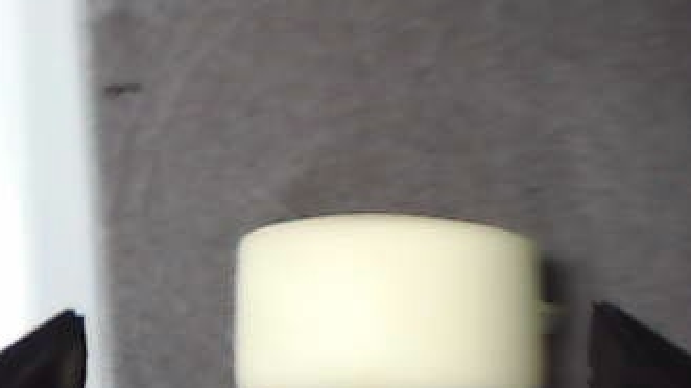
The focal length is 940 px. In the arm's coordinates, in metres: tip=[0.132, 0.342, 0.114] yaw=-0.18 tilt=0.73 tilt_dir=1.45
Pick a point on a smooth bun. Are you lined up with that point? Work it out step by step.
Smooth bun: pixel (387, 309)
Going straight down, the gripper lands at: (351, 372)
Offset right in the picture ≈ 0.007 m
Offset up in the picture ≈ 0.011 m
Picture right, in the arm's axes = (cos(yaw), sin(yaw)) = (cos(-0.18), sin(-0.18)) = (0.984, -0.179)
Picture up, in the arm's axes = (-sin(yaw), cos(yaw)) = (0.179, 0.984)
Move = offset right × picture right + offset up × picture up = 0.007 × (0.984, -0.179) + 0.011 × (0.179, 0.984) = (0.009, 0.010) m
New position = tip + move = (0.132, 0.342) + (0.009, 0.010) = (0.141, 0.352) m
Length of the move = √(0.009² + 0.010²) = 0.013 m
Lined up (within 0.02 m)? 0.013 < 0.02, so yes
